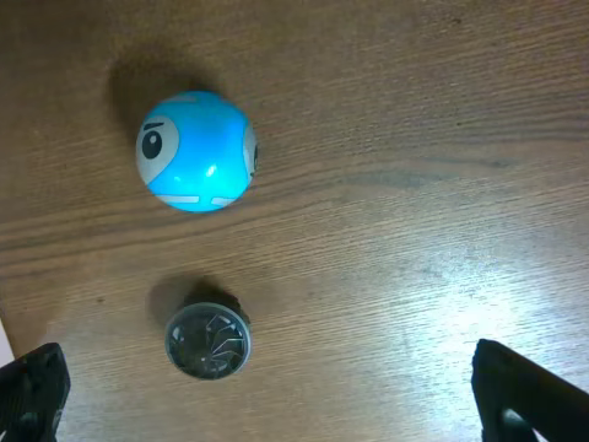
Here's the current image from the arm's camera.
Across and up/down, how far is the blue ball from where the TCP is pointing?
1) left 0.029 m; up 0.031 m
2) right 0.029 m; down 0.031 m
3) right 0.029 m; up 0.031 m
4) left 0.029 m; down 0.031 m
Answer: 1
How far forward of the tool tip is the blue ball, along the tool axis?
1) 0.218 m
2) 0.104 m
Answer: 2
